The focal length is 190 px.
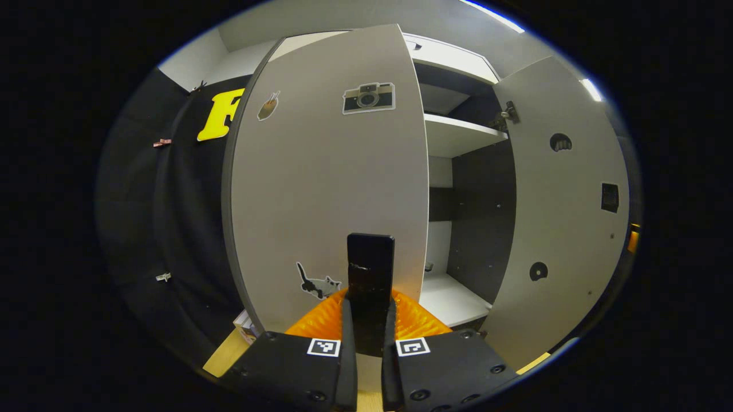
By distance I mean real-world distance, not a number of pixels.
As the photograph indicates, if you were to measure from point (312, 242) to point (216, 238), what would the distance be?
615 mm

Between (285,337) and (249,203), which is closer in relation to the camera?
(285,337)

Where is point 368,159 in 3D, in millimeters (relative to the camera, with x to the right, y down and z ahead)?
(2, -44, 139)

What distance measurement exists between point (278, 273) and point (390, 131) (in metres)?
0.181

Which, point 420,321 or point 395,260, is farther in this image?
point 395,260

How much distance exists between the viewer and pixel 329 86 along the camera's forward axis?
0.138 meters

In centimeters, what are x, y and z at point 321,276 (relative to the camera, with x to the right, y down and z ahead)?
(-4.1, 7.1, 15.6)

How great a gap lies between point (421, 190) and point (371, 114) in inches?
3.28

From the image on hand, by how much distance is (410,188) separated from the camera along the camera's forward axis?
137 mm

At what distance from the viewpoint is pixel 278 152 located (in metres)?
0.145

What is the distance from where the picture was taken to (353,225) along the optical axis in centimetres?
14.5

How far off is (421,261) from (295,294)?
131 mm

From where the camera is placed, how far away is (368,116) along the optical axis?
0.450 ft

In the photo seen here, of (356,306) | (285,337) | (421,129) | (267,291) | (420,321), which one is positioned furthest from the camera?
(267,291)

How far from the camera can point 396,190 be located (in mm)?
138

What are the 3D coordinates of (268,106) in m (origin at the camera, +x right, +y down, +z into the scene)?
(-0.101, -0.121, 0.143)

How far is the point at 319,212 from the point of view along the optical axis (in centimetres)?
14.8

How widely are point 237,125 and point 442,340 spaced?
26.4 cm

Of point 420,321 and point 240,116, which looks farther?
point 240,116

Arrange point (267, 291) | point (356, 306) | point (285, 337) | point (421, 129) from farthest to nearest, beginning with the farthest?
point (267, 291)
point (421, 129)
point (356, 306)
point (285, 337)

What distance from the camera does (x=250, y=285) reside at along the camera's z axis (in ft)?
0.520

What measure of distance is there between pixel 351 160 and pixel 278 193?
0.236 feet

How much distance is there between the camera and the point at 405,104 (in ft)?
0.433
